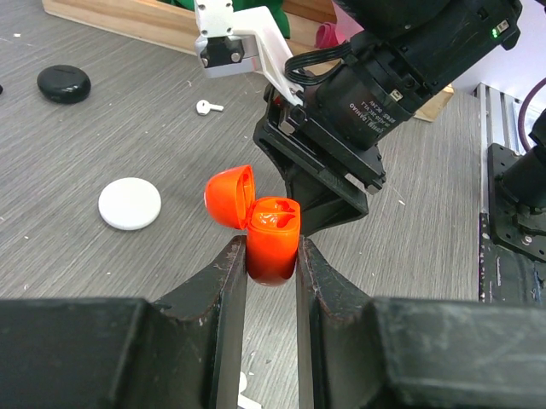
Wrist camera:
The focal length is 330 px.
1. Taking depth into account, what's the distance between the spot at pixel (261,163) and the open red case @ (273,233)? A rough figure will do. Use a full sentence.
The straight-line distance between the spot at pixel (261,163) and the open red case @ (273,233) is 25 cm.
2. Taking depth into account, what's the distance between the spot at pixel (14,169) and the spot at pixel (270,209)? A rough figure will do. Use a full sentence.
The straight-line distance between the spot at pixel (14,169) and the spot at pixel (270,209) is 27 cm.
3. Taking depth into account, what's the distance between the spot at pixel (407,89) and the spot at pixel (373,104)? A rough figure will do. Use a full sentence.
The straight-line distance between the spot at pixel (407,89) and the spot at pixel (373,104) is 2 cm.
